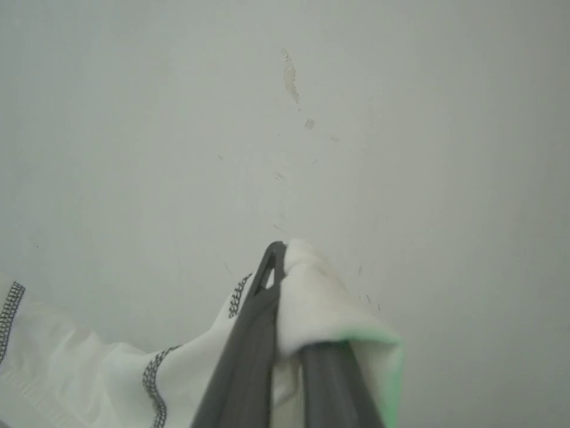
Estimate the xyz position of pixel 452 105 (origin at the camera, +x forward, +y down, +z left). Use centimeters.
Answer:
(40.9, -15.5, -23.9)

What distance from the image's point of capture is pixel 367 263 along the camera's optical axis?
482mm

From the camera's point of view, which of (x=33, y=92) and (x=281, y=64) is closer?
(x=281, y=64)

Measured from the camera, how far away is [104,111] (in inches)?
26.18

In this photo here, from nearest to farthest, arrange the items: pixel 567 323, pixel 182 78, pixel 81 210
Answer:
pixel 567 323 → pixel 182 78 → pixel 81 210

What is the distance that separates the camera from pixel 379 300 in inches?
19.04

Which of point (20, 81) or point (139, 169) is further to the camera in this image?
point (20, 81)

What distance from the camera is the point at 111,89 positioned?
2.133ft

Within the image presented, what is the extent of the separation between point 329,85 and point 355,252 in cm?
27.7

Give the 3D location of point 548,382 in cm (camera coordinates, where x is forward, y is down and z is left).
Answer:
(40.4, 24.6, -38.5)

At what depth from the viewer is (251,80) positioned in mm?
525

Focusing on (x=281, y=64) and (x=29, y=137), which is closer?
(x=281, y=64)

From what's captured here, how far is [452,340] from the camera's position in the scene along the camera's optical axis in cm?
44.8

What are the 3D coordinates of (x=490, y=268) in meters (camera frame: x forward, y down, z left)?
(0.414, 0.079, -0.297)

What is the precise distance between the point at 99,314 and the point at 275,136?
0.683 m

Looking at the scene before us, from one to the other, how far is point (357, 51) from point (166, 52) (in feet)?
1.271

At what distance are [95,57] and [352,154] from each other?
0.629 metres

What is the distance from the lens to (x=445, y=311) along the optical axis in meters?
0.446

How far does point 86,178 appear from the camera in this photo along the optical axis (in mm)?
713

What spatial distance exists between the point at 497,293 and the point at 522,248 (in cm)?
7.4

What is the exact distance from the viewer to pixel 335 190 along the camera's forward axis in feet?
1.598

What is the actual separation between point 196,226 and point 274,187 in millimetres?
193

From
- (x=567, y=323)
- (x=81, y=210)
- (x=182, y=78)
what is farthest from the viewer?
(x=81, y=210)
